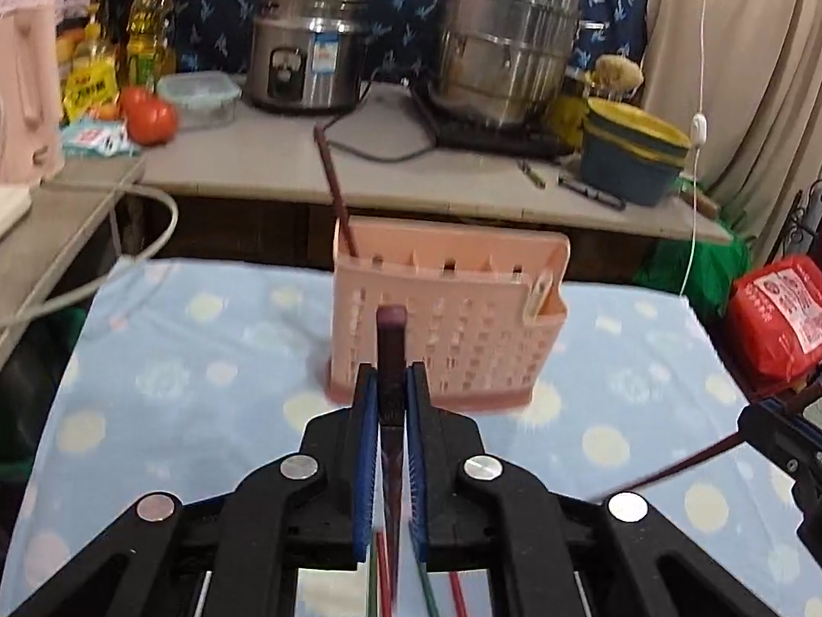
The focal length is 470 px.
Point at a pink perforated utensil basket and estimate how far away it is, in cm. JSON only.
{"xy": [476, 290], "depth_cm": 31.7}
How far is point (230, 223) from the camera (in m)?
0.78
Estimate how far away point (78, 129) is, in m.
0.62
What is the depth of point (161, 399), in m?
0.35
